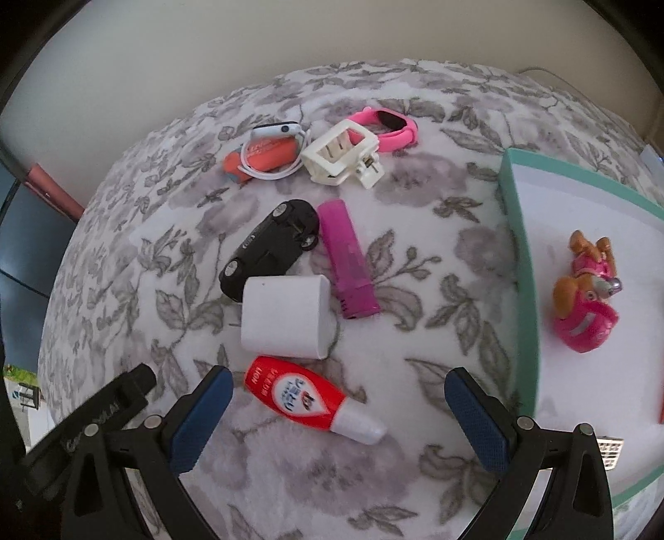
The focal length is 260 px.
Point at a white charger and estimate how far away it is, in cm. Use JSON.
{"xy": [286, 318], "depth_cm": 12.2}
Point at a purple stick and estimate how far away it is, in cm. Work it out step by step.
Position in the image: (349, 266)
Endpoints: (330, 264), (363, 254)
Size in the image = sqrt((363 - 330)^2 + (264 - 254)^2) = 34 px
Real size: about 2.0 cm
Depth = focal length * real size / size in the image = 260 * 2.0 / 34 = 15.3 cm
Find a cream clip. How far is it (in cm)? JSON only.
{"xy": [340, 154], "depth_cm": 16.9}
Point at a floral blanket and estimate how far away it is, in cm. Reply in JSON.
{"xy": [432, 266], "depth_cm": 14.2}
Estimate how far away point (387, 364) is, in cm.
12.9
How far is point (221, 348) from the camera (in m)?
0.15
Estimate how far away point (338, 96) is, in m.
0.22
